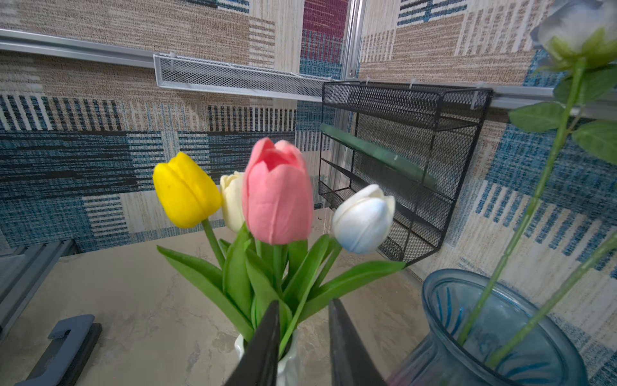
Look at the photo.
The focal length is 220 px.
What left-right shift would put the TCP in line with the pink tulip near (277, 189) (centimeters)? Just the number. Count right as positive. Answer: -1.2
move needed by the fingertips to reach the white tulip near (363, 217), gripper frame
Give it in centimeters. Just the number. Positive means right and up and forward. Answer: (+3.3, +1.8, +4.4)
Could you estimate how far the yellow tulip near (187, 192) is from the fingertips of the gripper (centimeters)? Just the number. Answer: 9.4
how much further does the gripper need to advance to be level with the little white vase near (288, 370)
Give it in centimeters. Just the number. Answer: 3.4
How big is the sideways gap from the hand to the little white vase near (288, 370), and which way (centimeters)? Just the number. Positive means right. Answer: -1.4
Measured only along the gripper's pointing direction, how far away from the fingertips is the pink tulip near (277, 189) (centimeters)? Just the number. Answer: 1.6
Please tell me if, in the camera image, the end effector must shift up or down to be aimed at the little white vase near (288, 370). Answer: down
